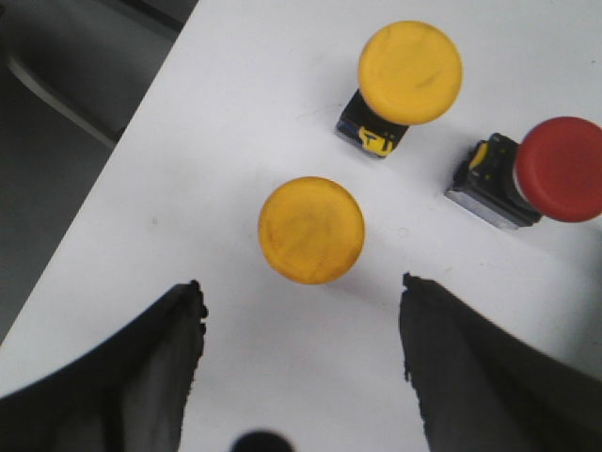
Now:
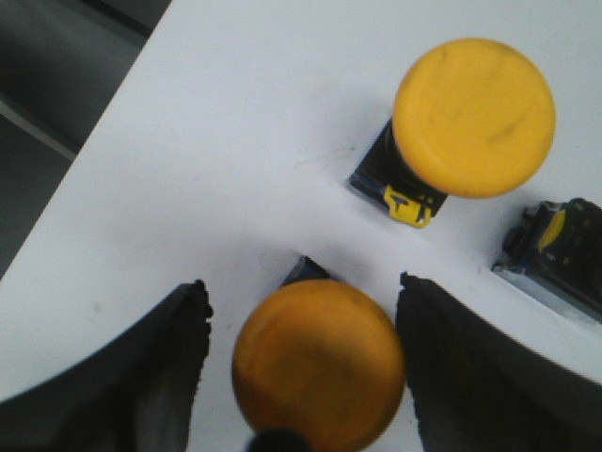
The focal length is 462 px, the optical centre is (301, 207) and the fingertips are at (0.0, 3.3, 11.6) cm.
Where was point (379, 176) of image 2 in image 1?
[356, 120]
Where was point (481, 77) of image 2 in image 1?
[411, 46]
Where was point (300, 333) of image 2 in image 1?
[298, 206]
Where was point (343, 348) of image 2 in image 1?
[325, 214]
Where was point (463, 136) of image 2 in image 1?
[400, 83]
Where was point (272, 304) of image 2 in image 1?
[280, 190]
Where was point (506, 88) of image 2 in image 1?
[428, 53]
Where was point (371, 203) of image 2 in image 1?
[353, 144]
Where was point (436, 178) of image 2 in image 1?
[386, 112]
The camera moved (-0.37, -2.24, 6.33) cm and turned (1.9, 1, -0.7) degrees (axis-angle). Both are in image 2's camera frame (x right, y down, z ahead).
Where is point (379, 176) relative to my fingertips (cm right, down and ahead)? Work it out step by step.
Match in image 1: (356, 120)
Lens distortion: small
With the camera's turn undone = (356, 120) rotated by (-1.9, -1, 0.7) degrees = (349, 137)
Disparity in y = 137 - 176 = -39 px
Pixels from centre = 137 - 207 = -70 px
Depth = (focal length * move down - pixels from centre * move ahead) / disparity = (462 * (-2.24) - (-70) * 6.33) / (-39) = (-1034.88 - (-443.1)) / (-39) = -591.78 / (-39) = 15.2 cm
Right of the camera = (x - centre x) * depth / focal length = (379 - 301) * 15.2 / 462 = 2.6 cm
Down from the camera = (y - centre y) * depth / focal length = (176 - 207) * 15.2 / 462 = -1.0 cm
From the fingertips = (right, down, depth) - fingertips = (2.6, -1.0, 15.2) - (0.0, 3.3, 11.6) = (2.6, -4.3, 3.6) cm
Between the fingers? no
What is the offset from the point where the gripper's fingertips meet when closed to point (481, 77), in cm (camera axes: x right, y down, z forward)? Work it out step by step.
Match in image 1: (411, 46)
Lens distortion: small
With the camera's turn undone = (411, 46) rotated by (-1.9, -1, 0.7) degrees = (403, 65)
Disparity in x = 403 - 481 = -78 px
Pixels from centre = 403 - 301 = 102 px
Depth = (focal length * move right - pixels from centre * move ahead) / disparity = (462 * (-0.37) - 102 * 6.33) / (-78) = (-170.94 - 645.66) / (-78) = -816.6 / (-78) = 10.5 cm
Right of the camera = (x - centre x) * depth / focal length = (481 - 301) * 10.5 / 462 = 4.1 cm
Down from the camera = (y - centre y) * depth / focal length = (77 - 207) * 10.5 / 462 = -3.0 cm
From the fingertips = (right, down, depth) - fingertips = (4.1, -3.0, 10.5) - (0.0, 3.3, 11.6) = (4.1, -6.3, -1.1) cm
Between the fingers? no
